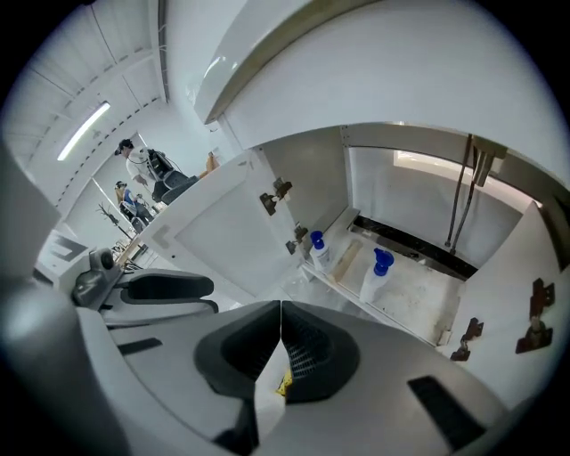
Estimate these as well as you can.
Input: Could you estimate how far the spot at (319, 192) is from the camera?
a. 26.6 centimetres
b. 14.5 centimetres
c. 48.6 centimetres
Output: c. 48.6 centimetres
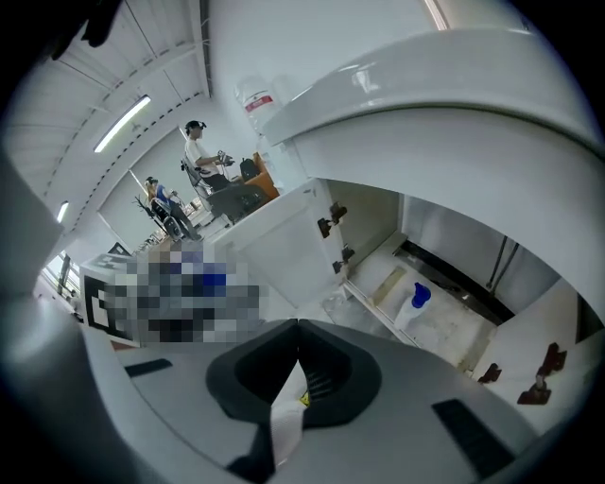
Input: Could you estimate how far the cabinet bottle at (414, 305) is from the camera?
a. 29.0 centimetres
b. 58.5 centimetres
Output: a. 29.0 centimetres
